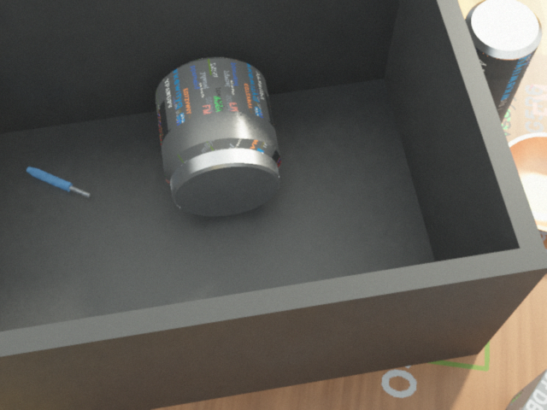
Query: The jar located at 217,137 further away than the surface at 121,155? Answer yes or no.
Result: no
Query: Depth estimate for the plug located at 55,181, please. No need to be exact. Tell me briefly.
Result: Approximately 62 cm.
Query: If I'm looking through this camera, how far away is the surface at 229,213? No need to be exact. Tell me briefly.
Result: Roughly 60 cm from the viewpoint.
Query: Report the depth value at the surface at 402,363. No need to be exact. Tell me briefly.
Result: Estimated at 55 cm.
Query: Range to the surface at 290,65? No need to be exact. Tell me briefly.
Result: Approximately 63 cm.
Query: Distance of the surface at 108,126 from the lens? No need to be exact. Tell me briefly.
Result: About 65 cm.
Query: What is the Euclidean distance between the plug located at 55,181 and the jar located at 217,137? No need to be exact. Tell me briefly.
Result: Roughly 16 cm in a straight line.
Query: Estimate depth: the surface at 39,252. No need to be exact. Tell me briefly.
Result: Looks like 60 cm.
